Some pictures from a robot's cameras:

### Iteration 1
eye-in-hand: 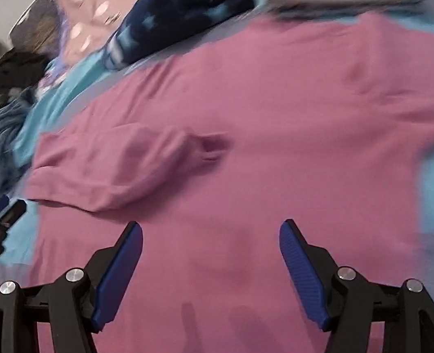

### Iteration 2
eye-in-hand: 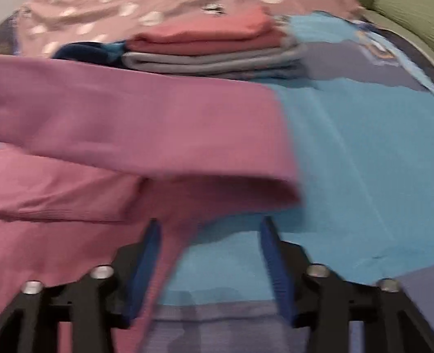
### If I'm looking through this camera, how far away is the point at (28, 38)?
Roughly 83.5 centimeters.

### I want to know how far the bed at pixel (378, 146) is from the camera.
That's 20.7 centimeters.

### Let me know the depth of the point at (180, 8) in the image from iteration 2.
Around 68.1 centimeters.

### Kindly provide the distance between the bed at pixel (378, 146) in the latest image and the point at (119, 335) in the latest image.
approx 26.1 centimeters

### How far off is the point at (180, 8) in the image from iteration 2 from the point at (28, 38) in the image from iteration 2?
Estimated: 83.5 centimeters.

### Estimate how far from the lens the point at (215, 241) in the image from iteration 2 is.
That's 16.0 centimeters.

